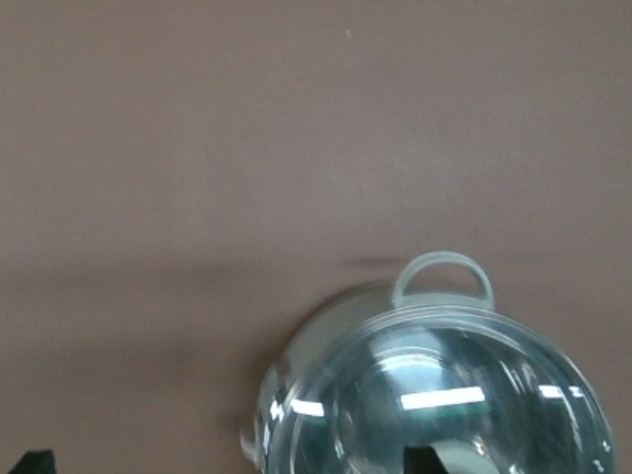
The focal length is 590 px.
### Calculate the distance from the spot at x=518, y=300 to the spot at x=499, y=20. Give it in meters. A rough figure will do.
0.25

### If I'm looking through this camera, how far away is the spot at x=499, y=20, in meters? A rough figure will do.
0.53

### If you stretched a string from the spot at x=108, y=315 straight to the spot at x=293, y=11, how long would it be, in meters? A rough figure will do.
0.32

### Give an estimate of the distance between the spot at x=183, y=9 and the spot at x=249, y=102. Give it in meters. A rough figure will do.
0.10

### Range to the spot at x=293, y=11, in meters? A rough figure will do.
0.52

